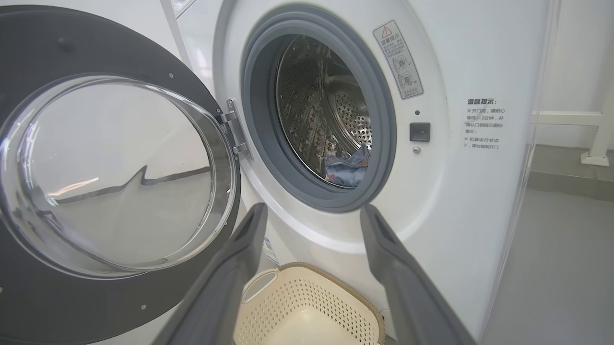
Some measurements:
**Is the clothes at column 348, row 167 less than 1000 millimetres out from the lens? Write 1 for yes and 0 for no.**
1

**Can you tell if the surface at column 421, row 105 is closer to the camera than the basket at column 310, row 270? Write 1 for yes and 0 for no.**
1

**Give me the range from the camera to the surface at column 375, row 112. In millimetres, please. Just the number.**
297

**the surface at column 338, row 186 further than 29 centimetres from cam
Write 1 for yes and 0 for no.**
1

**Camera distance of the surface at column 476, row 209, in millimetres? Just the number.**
249

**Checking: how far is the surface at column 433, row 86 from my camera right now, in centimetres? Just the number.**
23.9

